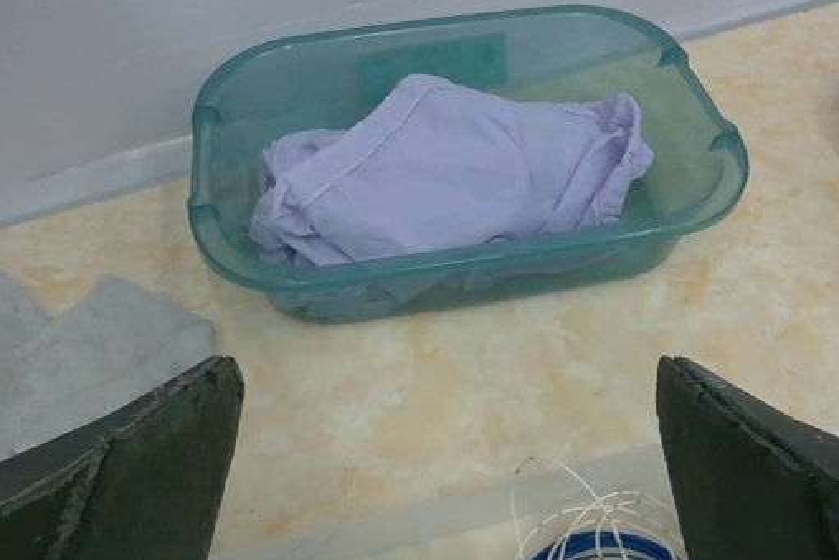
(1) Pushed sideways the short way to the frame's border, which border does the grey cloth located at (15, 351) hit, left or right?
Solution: Left.
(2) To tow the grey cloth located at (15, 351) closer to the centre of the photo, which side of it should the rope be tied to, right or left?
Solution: Right.
